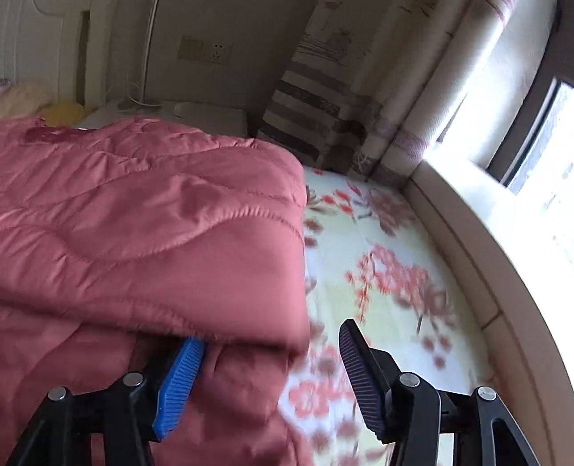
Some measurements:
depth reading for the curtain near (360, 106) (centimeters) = 48.4
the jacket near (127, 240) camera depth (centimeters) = 10.8
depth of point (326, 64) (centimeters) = 56.7
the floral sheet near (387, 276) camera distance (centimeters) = 22.5
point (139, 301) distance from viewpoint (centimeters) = 9.0
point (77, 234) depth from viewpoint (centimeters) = 11.0
